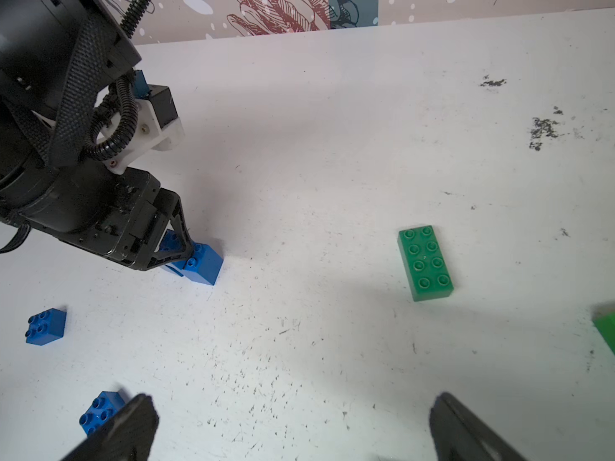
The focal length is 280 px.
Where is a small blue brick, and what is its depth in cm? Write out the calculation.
Position in the image: (45, 324)
Edge pixels: (29, 324), (63, 329)
Size in pixels = sqrt((63 - 29)**2 + (329 - 324)**2) = 34 px
Real size ~ 4.0 cm
Depth = focal length * real size / size in pixels = 280 * 4.0 / 34 = 32.9 cm
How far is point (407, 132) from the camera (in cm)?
36.0
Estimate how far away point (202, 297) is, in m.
0.324
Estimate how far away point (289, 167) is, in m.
0.382
